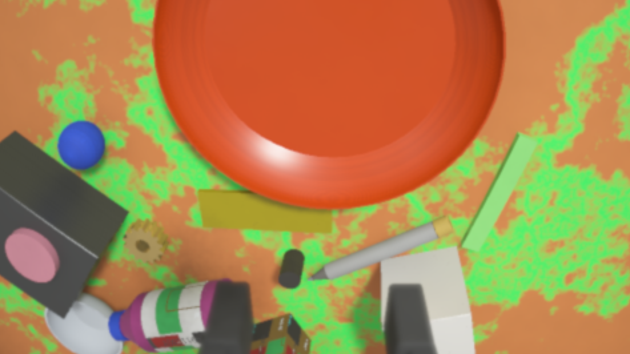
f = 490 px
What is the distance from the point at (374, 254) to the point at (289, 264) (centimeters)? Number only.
6.8
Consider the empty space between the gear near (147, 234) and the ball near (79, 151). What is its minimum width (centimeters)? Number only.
6.5
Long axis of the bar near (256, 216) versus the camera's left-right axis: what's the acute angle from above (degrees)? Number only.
0
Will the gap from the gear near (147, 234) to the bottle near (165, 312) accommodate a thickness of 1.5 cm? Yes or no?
yes
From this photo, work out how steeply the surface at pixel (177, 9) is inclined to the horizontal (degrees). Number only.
45
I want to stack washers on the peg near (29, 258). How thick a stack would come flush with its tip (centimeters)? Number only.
0.8
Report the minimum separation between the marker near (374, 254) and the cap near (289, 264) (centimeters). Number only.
1.1
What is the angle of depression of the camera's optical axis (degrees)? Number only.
61
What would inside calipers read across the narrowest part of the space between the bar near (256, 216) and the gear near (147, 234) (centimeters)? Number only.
3.8
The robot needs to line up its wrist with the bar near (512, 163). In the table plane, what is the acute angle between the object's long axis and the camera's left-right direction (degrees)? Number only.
75
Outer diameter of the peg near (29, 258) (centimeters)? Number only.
5.0
